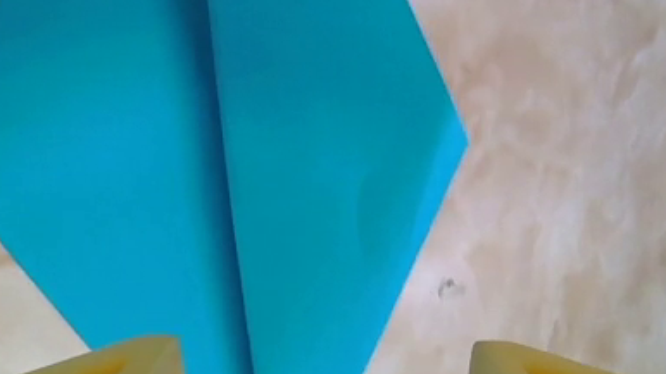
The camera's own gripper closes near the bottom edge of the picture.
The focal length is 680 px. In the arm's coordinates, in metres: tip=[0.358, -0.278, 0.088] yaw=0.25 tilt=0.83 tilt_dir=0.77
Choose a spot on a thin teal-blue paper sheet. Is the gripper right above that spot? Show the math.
Thin teal-blue paper sheet: pixel (216, 143)
Where the gripper would land: (99, 261)
Error right in the picture ≈ 0.030 m
Error up in the picture ≈ 0.023 m
Picture right, in the arm's axes = (cos(yaw), sin(yaw)) = (cos(0.25), sin(0.25)) = (0.969, 0.247)
Picture up, in the arm's axes = (-sin(yaw), cos(yaw)) = (-0.247, 0.969)
Move = error right × picture right + error up × picture up = 0.030 × (0.969, 0.247) + 0.023 × (-0.247, 0.969) = (0.023, 0.030) m
New position = tip + move = (0.358, -0.278) + (0.023, 0.030) = (0.381, -0.248) m
Length of the move = √(0.023² + 0.030²) = 0.038 m
Lined up (within 0.02 m)? 0.038 ≥ 0.02, so no
